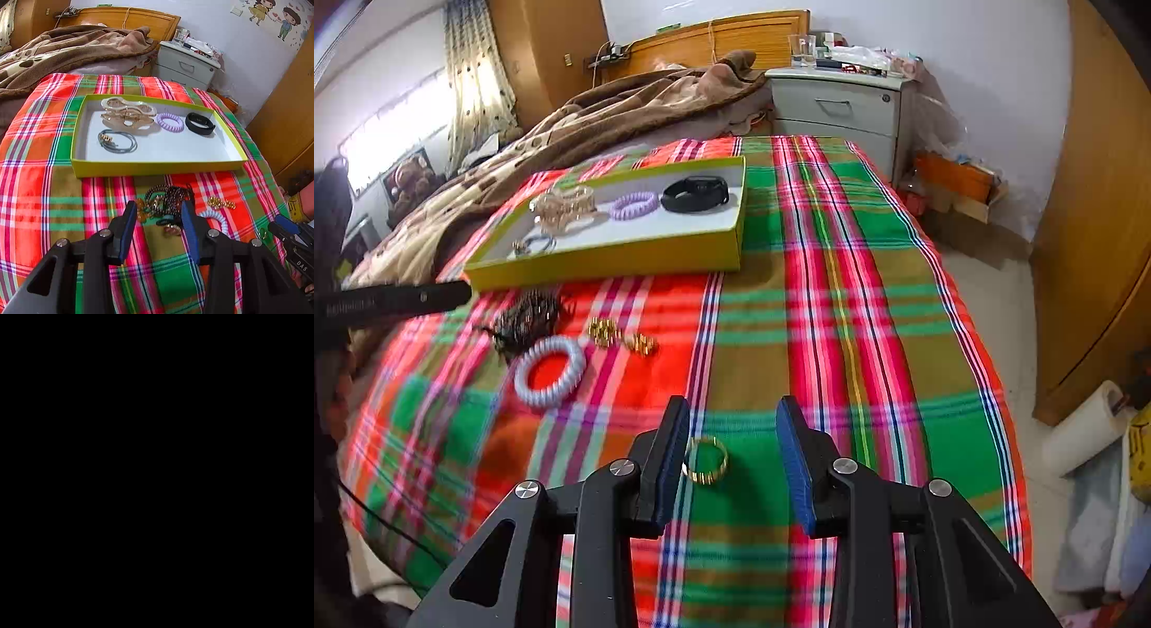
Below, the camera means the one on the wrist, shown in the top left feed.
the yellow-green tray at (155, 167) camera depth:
0.18 m
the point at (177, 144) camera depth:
0.25 m
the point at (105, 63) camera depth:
0.49 m
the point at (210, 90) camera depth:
1.07 m
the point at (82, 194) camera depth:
0.15 m
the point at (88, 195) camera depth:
0.16 m
